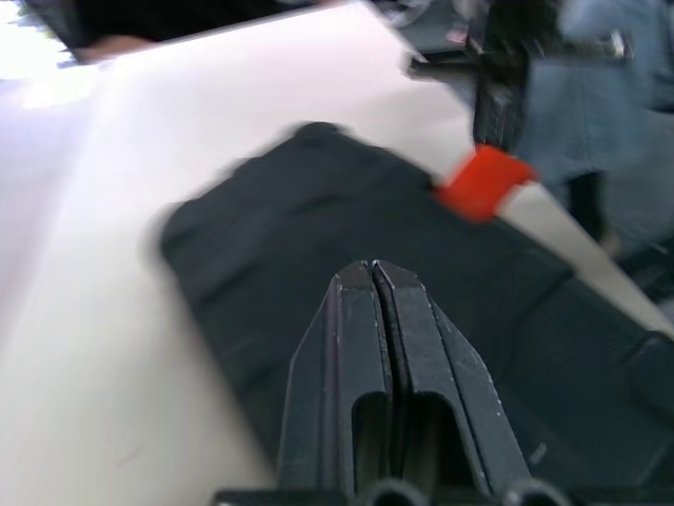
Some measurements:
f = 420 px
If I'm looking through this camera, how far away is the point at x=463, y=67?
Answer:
It's roughly 229 mm from the lens.
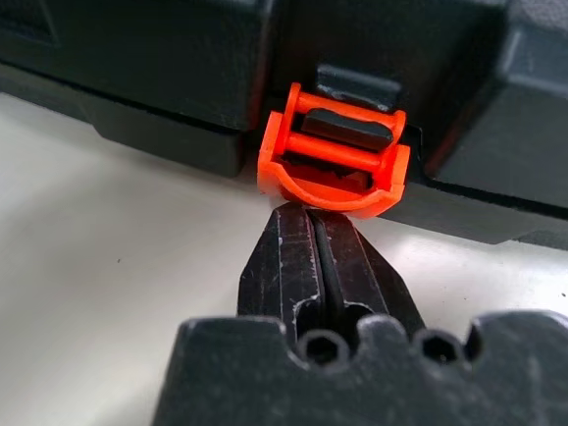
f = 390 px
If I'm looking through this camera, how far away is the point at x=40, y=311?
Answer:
It's roughly 87 mm from the lens.
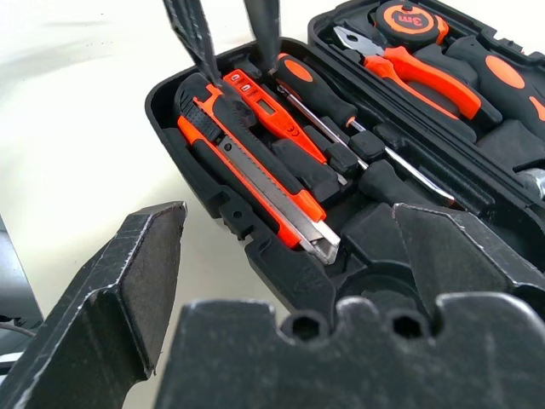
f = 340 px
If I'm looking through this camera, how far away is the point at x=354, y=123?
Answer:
It's roughly 228 mm from the lens.
